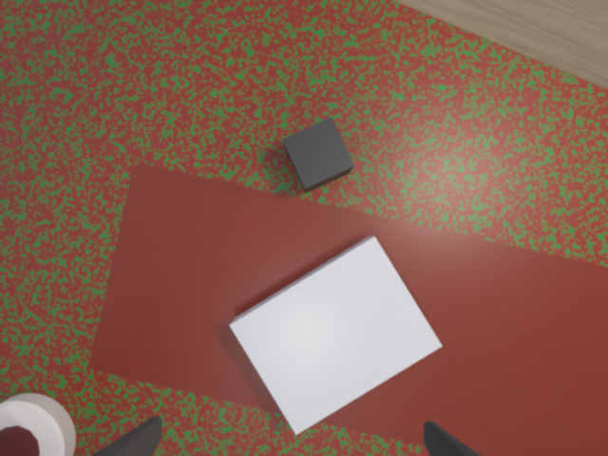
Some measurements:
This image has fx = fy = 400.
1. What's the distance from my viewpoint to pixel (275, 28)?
39.2 centimeters.
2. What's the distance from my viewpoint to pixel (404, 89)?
39.0 centimeters.
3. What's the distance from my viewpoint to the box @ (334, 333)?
35.6 centimeters.
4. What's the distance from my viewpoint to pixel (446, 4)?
117.0 centimeters.
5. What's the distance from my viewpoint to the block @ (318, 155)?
34.4 centimeters.
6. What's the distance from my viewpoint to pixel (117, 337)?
39.1 centimeters.
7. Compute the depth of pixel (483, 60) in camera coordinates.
38.9 centimeters.
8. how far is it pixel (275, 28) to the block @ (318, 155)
14.7 centimeters.
